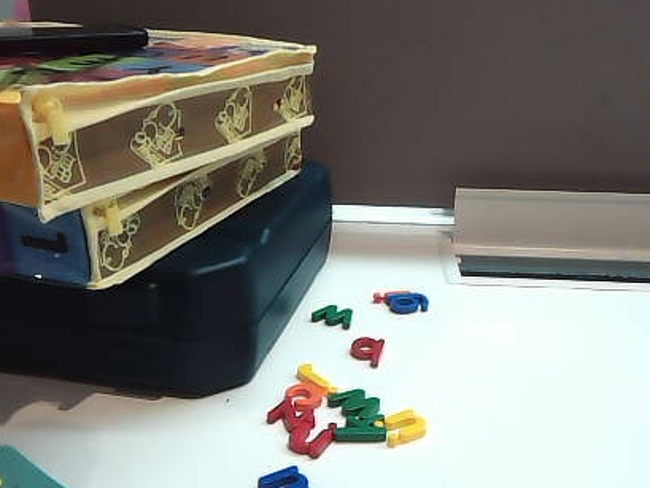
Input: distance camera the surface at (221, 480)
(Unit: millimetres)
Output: roughly 379mm
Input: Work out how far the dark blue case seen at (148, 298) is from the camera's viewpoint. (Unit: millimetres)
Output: roughly 425mm
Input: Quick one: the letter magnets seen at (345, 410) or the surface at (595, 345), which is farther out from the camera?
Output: the surface at (595, 345)
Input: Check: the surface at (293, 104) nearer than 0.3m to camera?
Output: no
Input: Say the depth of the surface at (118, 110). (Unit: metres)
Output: roughly 0.376m
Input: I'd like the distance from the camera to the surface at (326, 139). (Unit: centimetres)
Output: roughly 72.8cm
